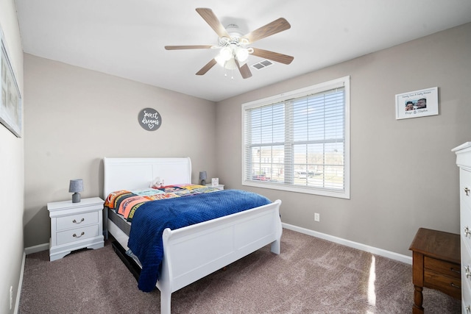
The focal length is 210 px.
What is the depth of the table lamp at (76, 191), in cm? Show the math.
Edge pixels: (76, 178), (75, 203)
Physical size ≈ 31.9 cm
Size in pixels = sqrt((76 - 75)^2 + (203 - 178)^2) = 25 px
Depth = focal length * physical size / size in pixels = 210 * 31.9 / 25 = 268.0 cm
